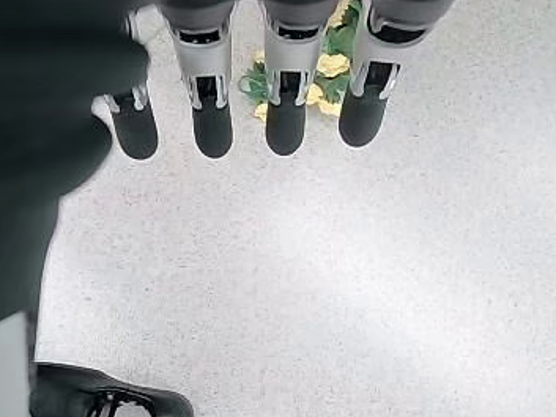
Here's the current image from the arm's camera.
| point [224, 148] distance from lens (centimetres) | 20.2 |
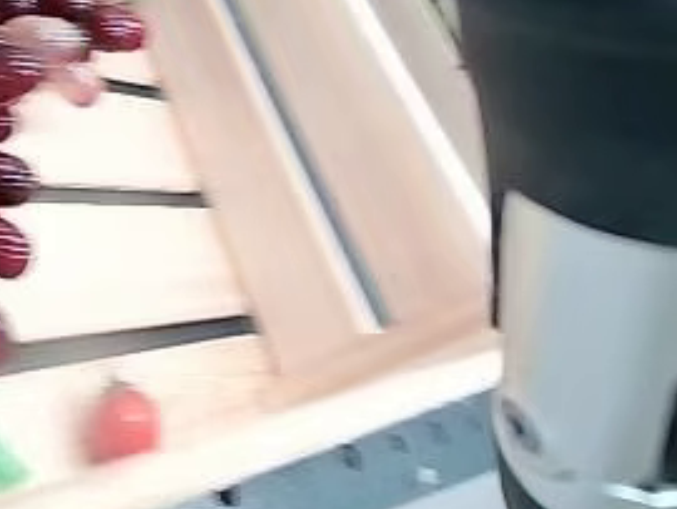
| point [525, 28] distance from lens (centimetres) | 6.7 |
